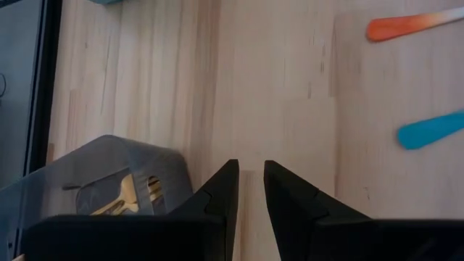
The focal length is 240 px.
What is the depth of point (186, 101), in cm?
25.1
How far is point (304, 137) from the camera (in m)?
0.201
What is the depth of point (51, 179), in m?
0.239
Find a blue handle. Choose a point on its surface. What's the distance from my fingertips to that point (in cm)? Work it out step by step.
Where the fingertips would meet: at (255, 174), depth ≈ 11.0 cm
Blue handle: at (419, 133), depth ≈ 16.8 cm
Ahead = object depth - fingertip depth = 16.8 - 11.0 = 5.8 cm
Right of the fingertips ≈ 12.4 cm
Down from the fingertips ≈ -1.8 cm
Total distance = sqrt(ahead^2 + right^2 + down^2) = sqrt(5.8^2 + 12.4^2 + (-1.8)^2) = 13.8 cm
